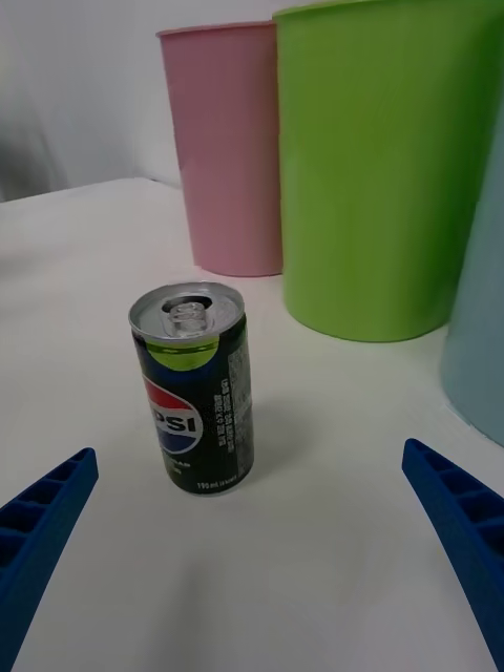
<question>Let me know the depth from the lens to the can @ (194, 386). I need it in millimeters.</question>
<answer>It's 179 millimeters away.</answer>
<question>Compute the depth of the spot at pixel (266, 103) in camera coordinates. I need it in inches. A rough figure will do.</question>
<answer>I'd estimate 14 inches.</answer>
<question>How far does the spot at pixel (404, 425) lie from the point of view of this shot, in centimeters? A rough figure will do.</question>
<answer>The depth is 26 centimeters.</answer>
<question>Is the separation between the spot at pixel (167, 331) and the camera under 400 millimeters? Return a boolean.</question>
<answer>true</answer>
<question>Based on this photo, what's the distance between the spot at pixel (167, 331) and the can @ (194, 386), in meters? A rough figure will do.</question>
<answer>Roughly 0.03 meters.</answer>
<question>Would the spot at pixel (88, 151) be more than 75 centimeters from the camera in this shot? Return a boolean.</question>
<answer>true</answer>
